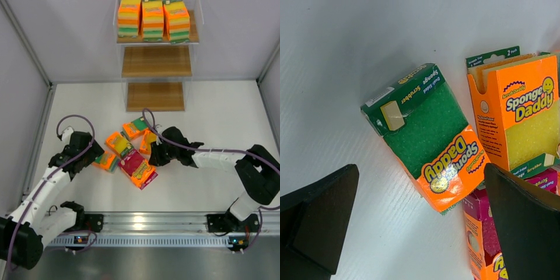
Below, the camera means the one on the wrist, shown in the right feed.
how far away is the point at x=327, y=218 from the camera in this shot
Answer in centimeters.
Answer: Depth: 10 centimeters.
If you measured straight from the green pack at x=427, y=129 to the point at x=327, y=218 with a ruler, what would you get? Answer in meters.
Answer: Somewhere around 0.11 meters.
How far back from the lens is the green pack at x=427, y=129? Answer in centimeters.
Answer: Maybe 19 centimeters.
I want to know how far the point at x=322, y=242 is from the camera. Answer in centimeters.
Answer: It's roughly 10 centimeters from the lens.
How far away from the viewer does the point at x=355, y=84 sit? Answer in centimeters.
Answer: 21 centimeters from the camera.
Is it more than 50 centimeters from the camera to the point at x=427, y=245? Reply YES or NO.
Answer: NO
